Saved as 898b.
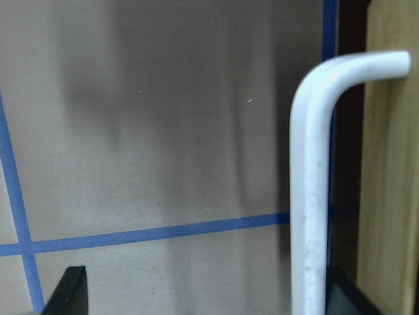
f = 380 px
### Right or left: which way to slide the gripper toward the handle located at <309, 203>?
Aligning the TCP with the handle located at <309, 203> requires a shift to the right.

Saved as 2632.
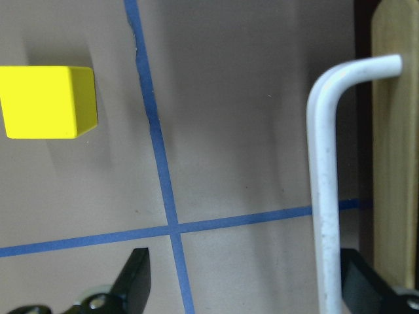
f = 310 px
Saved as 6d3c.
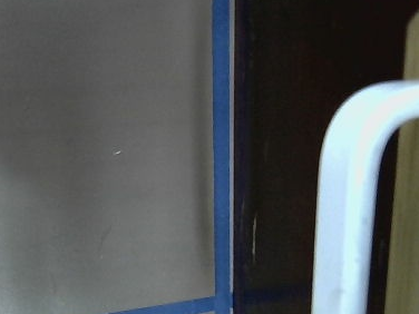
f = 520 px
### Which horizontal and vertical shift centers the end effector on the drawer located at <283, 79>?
Aligning the claw with the drawer located at <283, 79> in the gripper's own frame takes 50 millimetres to the right and 66 millimetres up.

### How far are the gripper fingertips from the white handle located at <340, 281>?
The white handle located at <340, 281> is located 49 millimetres from the end effector's fingertips.

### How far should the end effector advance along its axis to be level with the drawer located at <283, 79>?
Along the tool axis, the drawer located at <283, 79> sits beyond the tool tip by 103 millimetres.

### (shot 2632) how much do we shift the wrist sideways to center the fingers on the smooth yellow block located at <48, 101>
Relative to the jaws, the side-to-side position of the smooth yellow block located at <48, 101> is 125 millimetres to the left.

